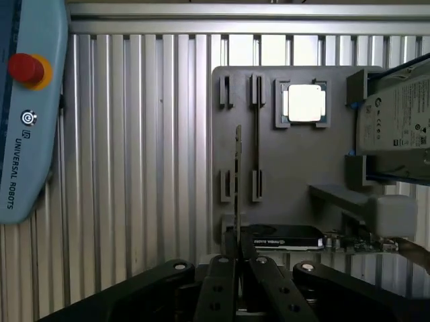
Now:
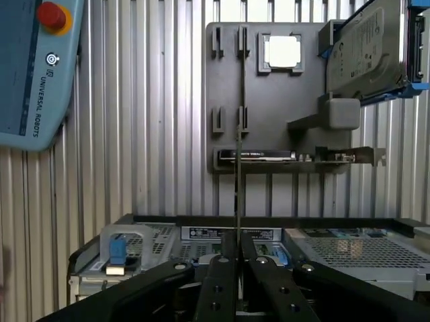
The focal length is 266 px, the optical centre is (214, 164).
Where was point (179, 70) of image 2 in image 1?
[181, 121]
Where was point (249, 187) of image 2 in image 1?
hidden
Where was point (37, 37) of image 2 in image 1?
[11, 92]
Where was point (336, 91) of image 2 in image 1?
[370, 153]
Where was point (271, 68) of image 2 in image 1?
[290, 123]
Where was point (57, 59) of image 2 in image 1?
[34, 117]
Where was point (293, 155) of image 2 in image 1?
[320, 243]
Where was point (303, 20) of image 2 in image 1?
[328, 62]
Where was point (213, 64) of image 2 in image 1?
[221, 116]
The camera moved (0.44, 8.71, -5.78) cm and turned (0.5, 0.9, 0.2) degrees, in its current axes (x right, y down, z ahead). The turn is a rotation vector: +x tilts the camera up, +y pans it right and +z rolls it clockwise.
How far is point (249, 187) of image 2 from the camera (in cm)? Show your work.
Match in image 1: hidden, so can't triangulate
Depth by eye: about 39.2 cm
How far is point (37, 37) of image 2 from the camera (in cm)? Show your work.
Match in image 1: (11, 92)
Lens distortion: small
Corrected for the turn = (11, 92) rotated by (-0.5, -0.9, -0.2) degrees = (5, 94)
Parallax in y = 94 - 37 = 57 px
Pixels from centre = 94 - 164 = -70 px
Depth = (focal length * move down - pixels from centre * move ahead) / parallax = (266 * 8.71 - (-70) * (-5.78)) / 57 = (2316.86 - 404.6) / 57 = 1912.26 / 57 = 33.5 cm
